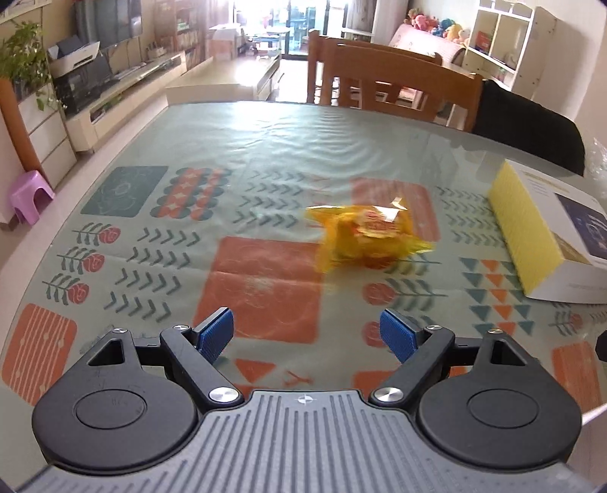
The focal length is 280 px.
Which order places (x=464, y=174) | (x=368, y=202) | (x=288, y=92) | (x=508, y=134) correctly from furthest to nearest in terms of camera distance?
1. (x=288, y=92)
2. (x=508, y=134)
3. (x=464, y=174)
4. (x=368, y=202)

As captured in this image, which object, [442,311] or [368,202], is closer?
[442,311]

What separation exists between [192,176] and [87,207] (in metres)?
0.15

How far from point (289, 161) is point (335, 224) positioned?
159 millimetres

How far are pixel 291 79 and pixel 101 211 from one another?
10.163 feet

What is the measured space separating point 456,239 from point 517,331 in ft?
0.41

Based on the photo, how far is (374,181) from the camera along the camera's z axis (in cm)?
34.6

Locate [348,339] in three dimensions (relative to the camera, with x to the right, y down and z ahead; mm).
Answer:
(32, 76, 212)

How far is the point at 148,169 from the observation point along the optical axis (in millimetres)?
337

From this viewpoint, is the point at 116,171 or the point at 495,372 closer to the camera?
the point at 495,372

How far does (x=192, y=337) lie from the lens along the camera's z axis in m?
0.10

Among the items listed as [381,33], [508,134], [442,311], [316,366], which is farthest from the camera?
[381,33]

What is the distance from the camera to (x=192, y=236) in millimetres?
267

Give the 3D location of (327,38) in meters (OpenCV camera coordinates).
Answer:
(0.046, -0.485, 0.538)

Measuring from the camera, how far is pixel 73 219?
268 mm

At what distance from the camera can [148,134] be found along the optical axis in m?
0.40

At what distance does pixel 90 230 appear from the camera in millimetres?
260

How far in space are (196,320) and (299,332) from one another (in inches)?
3.32

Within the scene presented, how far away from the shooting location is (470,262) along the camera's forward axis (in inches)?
10.68

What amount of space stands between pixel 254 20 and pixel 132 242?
14.019 feet

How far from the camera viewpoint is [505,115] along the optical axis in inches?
21.01

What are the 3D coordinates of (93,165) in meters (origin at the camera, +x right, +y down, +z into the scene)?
(-1.591, -0.581, 1.587)

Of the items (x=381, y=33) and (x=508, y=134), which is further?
(x=381, y=33)
